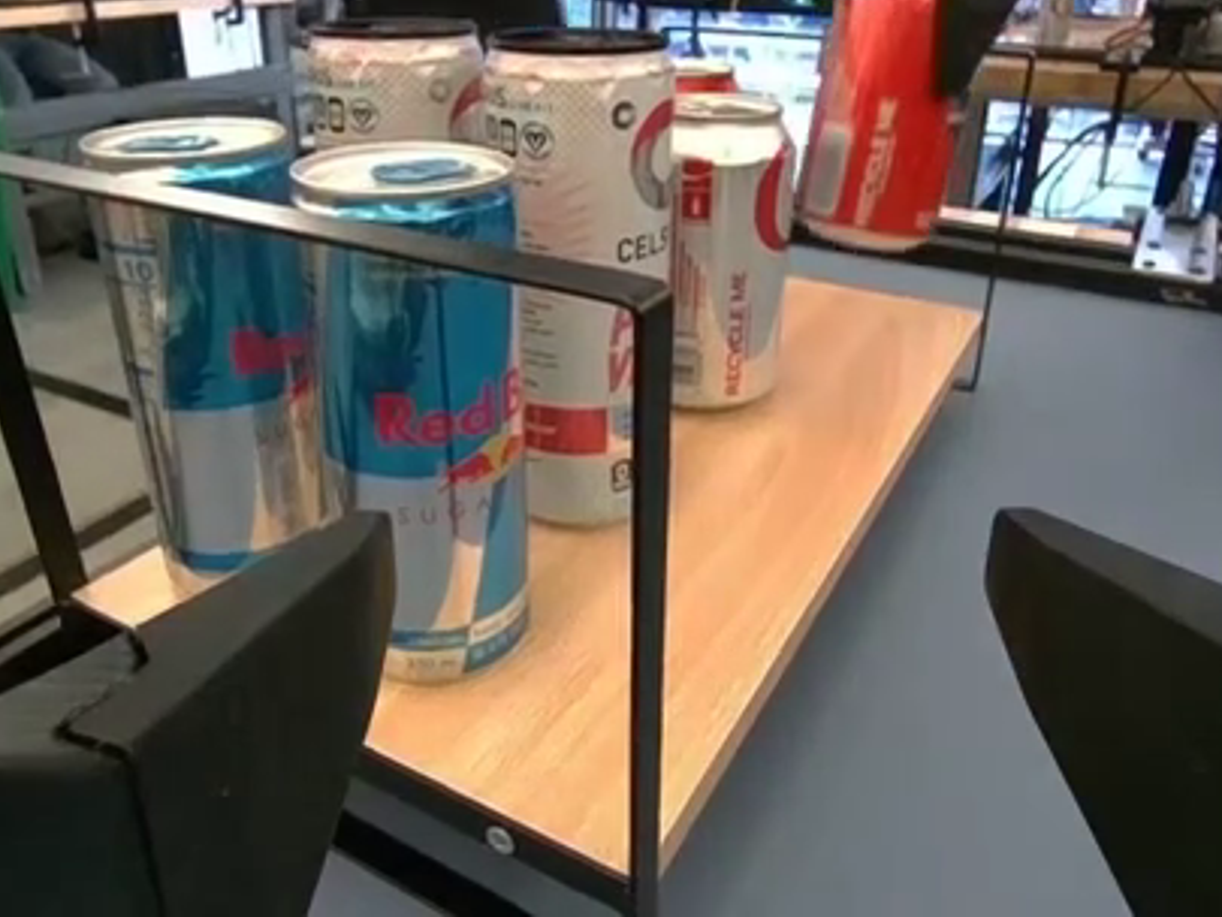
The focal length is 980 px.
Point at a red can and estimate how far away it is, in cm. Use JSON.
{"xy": [882, 137], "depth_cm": 40.9}
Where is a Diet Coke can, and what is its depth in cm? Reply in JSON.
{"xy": [728, 134], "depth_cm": 37.0}
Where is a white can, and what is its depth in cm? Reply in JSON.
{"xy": [393, 67], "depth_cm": 29.7}
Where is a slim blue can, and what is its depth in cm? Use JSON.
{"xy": [206, 279], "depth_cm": 24.7}
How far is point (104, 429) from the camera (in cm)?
230.8
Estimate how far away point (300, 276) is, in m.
0.26
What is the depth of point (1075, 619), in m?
0.09
